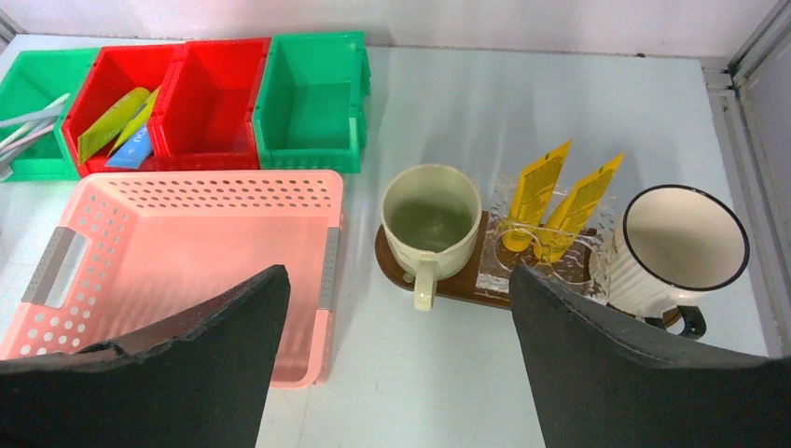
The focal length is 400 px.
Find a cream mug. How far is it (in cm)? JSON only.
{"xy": [429, 210], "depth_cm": 41.6}
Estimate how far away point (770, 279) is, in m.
0.428
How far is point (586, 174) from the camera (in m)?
0.473
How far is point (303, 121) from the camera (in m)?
0.546
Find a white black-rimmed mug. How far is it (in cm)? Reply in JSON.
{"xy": [679, 257], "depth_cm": 33.2}
